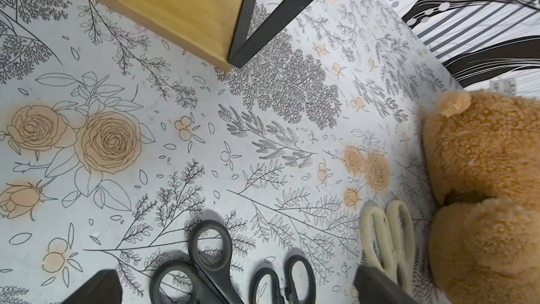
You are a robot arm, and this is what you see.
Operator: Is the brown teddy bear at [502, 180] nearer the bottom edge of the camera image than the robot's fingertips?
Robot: no
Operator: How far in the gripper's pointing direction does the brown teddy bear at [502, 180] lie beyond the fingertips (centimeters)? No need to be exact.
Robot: 15 cm
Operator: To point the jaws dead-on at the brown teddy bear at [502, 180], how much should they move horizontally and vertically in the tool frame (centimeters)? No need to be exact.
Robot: 28 cm to the right and 7 cm down
